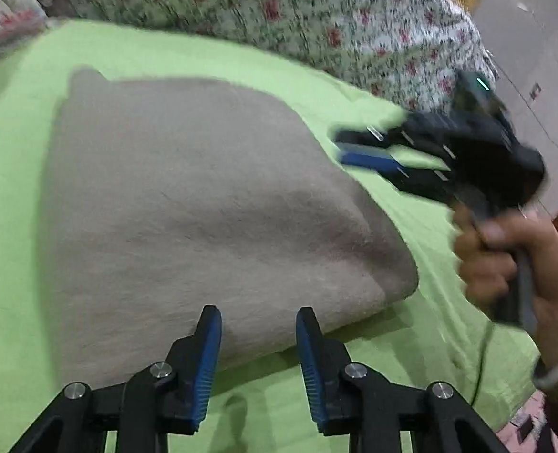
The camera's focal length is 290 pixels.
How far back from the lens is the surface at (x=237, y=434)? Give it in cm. about 13.3 cm
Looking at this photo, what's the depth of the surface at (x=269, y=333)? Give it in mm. about 149 mm
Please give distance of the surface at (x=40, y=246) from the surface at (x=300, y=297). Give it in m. about 0.176 m
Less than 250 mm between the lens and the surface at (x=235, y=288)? yes
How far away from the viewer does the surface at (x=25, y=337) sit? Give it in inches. about 4.4 in
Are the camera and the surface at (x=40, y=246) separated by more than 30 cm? no
